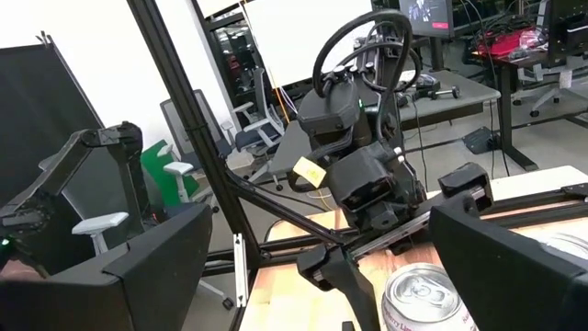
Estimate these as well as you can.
In its own frame, the gripper should go toward the canned beverage located at (424, 307) by 8.1 cm to the right and 12.0 cm down.
The camera sees the canned beverage located at (424, 307) at a depth of 22.0 cm.
